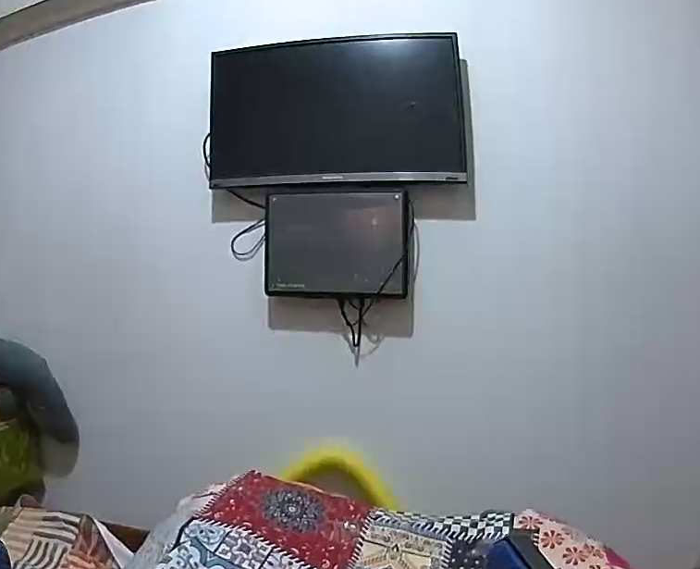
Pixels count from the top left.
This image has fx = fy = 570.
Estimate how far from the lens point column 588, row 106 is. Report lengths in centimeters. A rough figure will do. 150 cm.
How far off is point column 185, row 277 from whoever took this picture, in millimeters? 1690 mm.
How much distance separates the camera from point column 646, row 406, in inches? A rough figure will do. 57 in.
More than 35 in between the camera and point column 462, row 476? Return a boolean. True
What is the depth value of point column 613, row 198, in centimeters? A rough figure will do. 149 cm.
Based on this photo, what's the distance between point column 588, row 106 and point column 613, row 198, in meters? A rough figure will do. 0.27 m.
